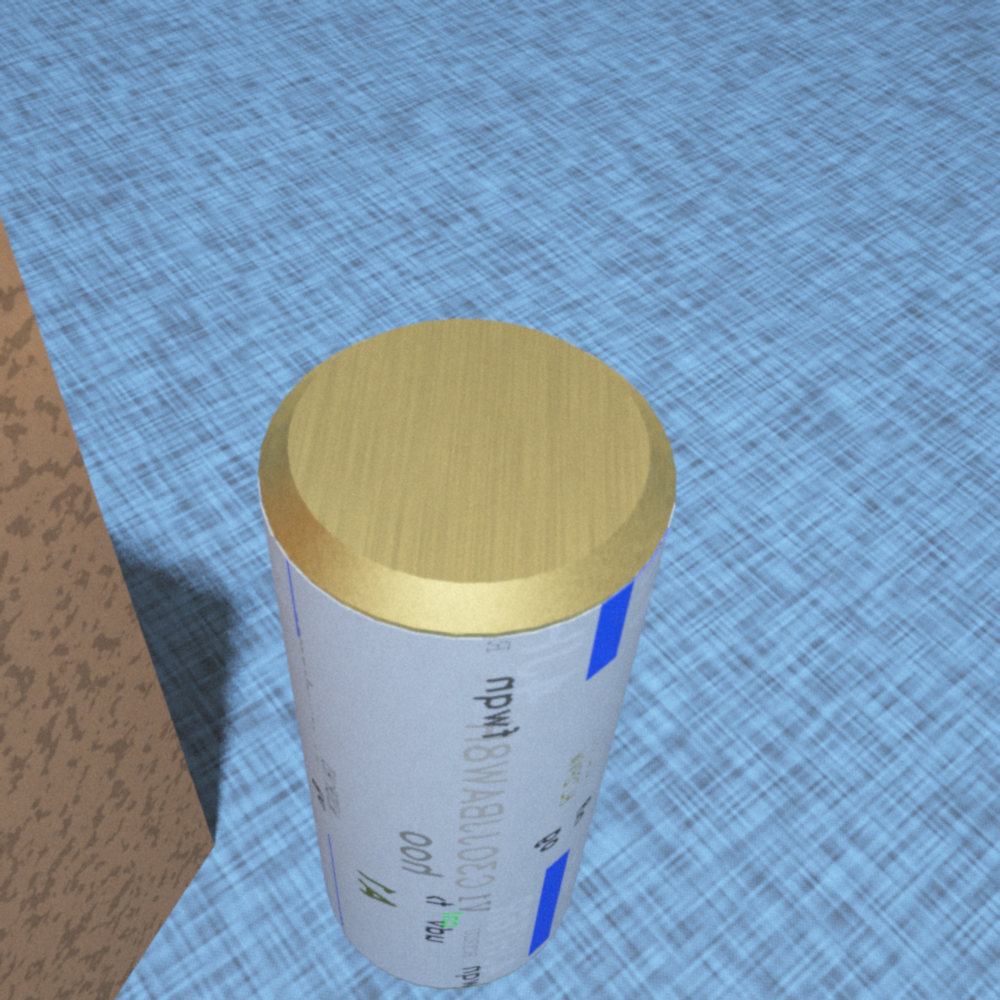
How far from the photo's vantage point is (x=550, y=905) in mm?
209

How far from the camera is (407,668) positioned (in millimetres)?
134

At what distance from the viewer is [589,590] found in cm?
13.0

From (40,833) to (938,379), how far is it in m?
0.29

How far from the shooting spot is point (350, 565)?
0.422 ft

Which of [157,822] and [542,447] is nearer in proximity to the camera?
[542,447]

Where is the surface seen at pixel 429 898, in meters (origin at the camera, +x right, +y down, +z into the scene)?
(-0.012, 0.066, 0.187)

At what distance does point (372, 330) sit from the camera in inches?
13.89

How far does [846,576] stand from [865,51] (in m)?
0.29

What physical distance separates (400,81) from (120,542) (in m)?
0.24

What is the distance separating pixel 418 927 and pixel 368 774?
5.3 cm

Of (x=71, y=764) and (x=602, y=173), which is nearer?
(x=71, y=764)

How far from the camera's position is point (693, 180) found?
415mm

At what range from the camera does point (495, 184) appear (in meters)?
0.41

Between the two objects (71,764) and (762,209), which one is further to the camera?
(762,209)

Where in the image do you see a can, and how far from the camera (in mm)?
(460, 625), 127 mm

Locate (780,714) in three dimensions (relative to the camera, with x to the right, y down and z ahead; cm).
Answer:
(6.7, 5.1, 27.2)

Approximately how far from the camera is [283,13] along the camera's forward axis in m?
0.48
